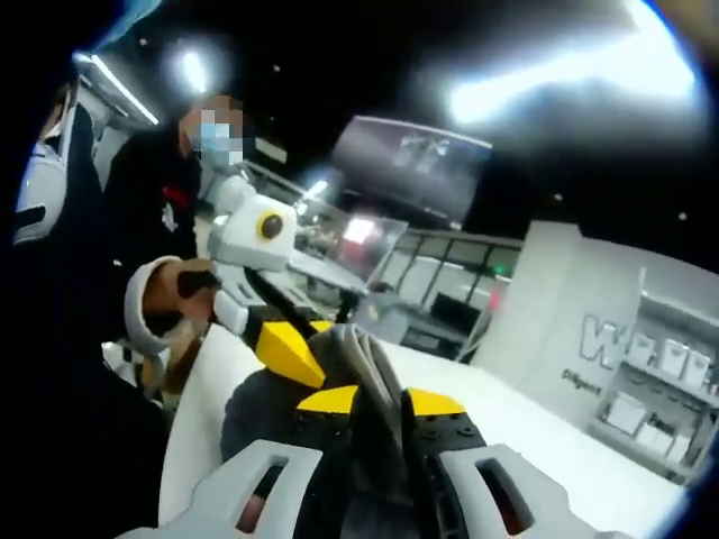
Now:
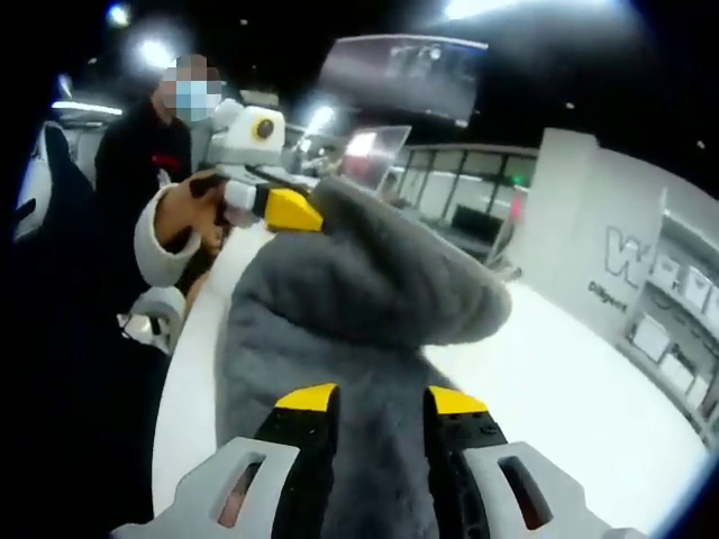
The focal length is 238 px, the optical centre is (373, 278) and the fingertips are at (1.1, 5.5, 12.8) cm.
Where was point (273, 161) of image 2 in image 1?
[277, 266]
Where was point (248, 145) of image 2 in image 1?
[250, 243]
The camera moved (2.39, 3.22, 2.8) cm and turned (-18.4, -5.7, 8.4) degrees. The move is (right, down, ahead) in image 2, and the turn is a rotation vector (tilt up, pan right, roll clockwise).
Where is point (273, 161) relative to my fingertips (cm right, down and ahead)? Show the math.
Match in image 1: (277, 266)
Lens distortion: too large to triangulate
Depth: about 22.7 cm
Right of the camera: about -11.3 cm
Down from the camera: about -13.2 cm
Offset = (right, down, depth) - fingertips = (-11.3, -13.2, 22.7) - (1.1, 5.5, 12.8) = (-12.4, -18.7, 9.9) cm
Between the fingers? no
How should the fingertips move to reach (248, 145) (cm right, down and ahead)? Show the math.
Match in image 1: (250, 243)
Lens distortion: too large to triangulate
Depth: about 19.2 cm
Right of the camera: about -12.9 cm
Down from the camera: about -13.7 cm
Offset = (right, down, depth) - fingertips = (-12.9, -13.7, 19.2) - (1.1, 5.5, 12.8) = (-14.0, -19.2, 6.4) cm
Between the fingers? no
